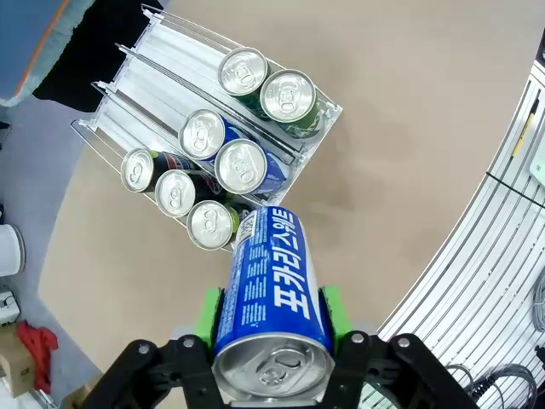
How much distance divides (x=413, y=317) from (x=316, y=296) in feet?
1.579

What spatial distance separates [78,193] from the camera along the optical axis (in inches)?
20.14

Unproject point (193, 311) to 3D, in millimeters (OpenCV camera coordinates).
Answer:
(-130, 169, 465)

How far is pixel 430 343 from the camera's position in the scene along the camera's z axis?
50.6 cm

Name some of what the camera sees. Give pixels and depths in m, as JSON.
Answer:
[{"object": "blue can", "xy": [270, 263], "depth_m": 0.141}, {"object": "dispenser", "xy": [163, 64], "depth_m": 0.449}, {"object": "table", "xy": [409, 101], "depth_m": 0.376}]

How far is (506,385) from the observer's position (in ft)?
1.504

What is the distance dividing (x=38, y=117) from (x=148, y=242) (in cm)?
201.7

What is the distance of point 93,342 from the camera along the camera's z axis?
0.528 m

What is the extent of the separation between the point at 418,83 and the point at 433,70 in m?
0.034

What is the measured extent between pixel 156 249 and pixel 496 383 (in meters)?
0.753

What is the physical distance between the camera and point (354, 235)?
403 millimetres

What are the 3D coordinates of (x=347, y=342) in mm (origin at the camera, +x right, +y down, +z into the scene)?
(26, 49, 101)

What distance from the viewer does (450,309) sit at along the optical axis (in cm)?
49.6

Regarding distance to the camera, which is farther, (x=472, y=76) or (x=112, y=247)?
(x=112, y=247)

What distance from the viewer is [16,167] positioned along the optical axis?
174.3 centimetres

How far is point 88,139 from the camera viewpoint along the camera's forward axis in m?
0.499

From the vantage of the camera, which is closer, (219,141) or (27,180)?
(219,141)
